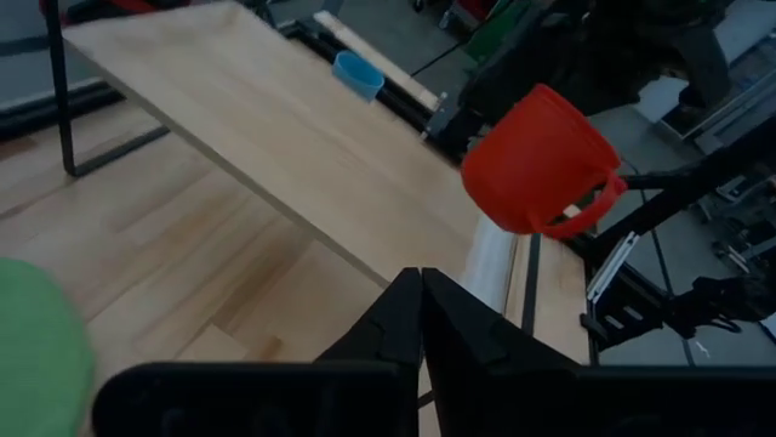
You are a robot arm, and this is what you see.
* **the handle near (602, 205) approach-axis distance ahead of gripper (centimetres):** 13.3
* **the handle near (602, 205) side relative to gripper (left/right):** right
